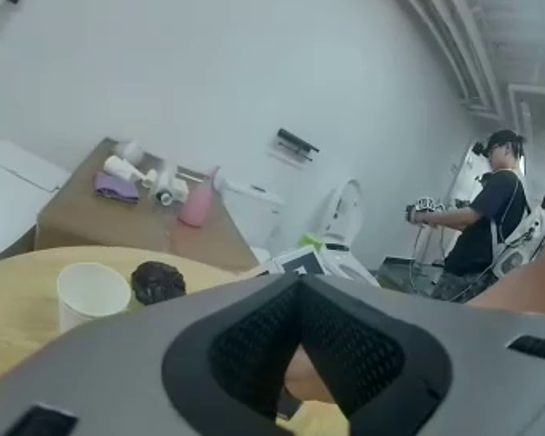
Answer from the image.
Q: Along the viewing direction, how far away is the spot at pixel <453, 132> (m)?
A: Close to 2.20 m.
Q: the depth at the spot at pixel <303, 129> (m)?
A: 1.38 m.
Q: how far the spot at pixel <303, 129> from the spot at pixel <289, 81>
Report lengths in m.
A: ~0.31 m
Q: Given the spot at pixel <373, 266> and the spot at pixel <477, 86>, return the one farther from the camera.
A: The more distant is the spot at pixel <373, 266>.
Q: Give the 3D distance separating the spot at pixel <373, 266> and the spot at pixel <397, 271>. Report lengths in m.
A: It comes to 0.40 m.
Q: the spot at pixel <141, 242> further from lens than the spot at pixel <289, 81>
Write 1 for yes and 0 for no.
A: 0
